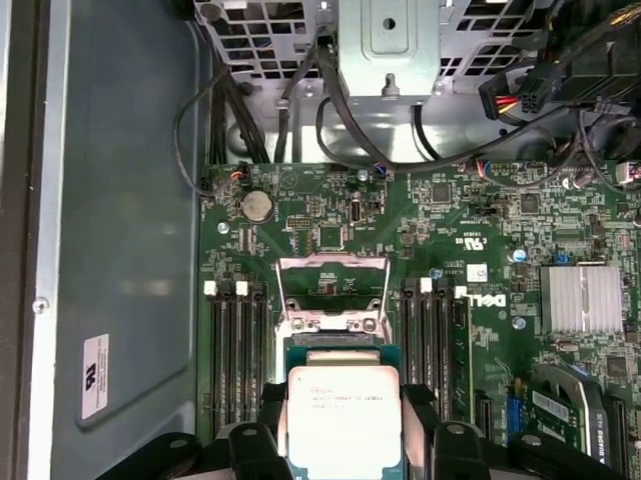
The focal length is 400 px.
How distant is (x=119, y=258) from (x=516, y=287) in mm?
233

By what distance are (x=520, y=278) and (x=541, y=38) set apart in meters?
0.144

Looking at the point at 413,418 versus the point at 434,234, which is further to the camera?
the point at 434,234

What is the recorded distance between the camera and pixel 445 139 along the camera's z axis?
0.918 feet

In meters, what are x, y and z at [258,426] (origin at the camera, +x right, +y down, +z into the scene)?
(-0.017, 0.050, 0.109)

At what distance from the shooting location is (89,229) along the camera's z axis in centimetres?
15.1

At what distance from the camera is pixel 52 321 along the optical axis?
0.118 m

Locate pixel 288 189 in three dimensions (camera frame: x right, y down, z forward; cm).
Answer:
(-2.1, -3.8, 26.9)

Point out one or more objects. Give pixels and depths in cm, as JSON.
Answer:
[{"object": "finned heatsink", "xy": [580, 299], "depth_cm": 24.5}, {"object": "cpu cover", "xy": [335, 321], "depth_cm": 25.4}]

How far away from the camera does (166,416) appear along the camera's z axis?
0.728ft

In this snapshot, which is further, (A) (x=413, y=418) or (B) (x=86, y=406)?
(B) (x=86, y=406)

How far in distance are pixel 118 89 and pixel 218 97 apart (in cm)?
12.4

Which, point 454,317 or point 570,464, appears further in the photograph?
point 454,317

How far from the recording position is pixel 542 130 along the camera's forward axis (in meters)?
0.258

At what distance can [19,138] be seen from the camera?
121 mm

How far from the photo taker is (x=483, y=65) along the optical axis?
26.1cm

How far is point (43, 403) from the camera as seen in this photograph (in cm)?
11.6

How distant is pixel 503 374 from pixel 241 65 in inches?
10.44
